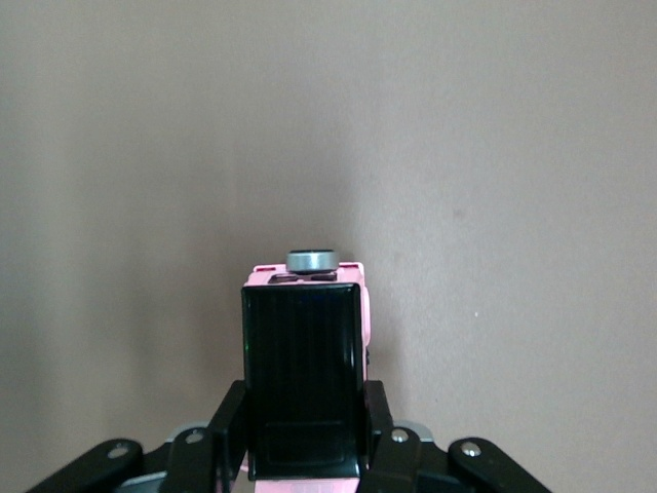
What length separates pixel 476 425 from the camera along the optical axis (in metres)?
0.19

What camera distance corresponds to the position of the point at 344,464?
142mm

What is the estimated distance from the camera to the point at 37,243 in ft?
0.62

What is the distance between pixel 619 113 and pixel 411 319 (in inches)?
5.47

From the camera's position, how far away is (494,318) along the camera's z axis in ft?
0.62

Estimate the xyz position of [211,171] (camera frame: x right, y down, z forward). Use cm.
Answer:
(-5.7, -3.8, 18.9)

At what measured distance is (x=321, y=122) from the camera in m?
0.19

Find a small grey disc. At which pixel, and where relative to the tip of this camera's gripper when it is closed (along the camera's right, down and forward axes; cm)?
[312, 260], offset (0.3, -5.9, -1.0)

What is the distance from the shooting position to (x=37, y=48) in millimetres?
189

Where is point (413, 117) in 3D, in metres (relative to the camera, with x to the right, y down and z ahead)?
(0.039, -0.063, 0.188)

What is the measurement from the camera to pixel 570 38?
187mm

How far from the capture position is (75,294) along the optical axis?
18.9 cm

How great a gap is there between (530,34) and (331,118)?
0.10m

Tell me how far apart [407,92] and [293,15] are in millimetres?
66

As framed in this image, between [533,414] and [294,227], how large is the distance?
0.473 feet
